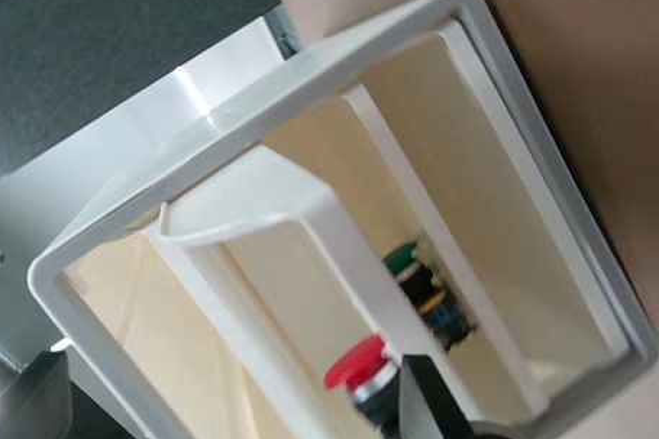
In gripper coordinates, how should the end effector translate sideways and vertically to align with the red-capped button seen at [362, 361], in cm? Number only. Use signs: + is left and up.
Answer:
(-6.0, -5.0)
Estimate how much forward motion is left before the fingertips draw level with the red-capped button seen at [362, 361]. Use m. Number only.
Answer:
0.130
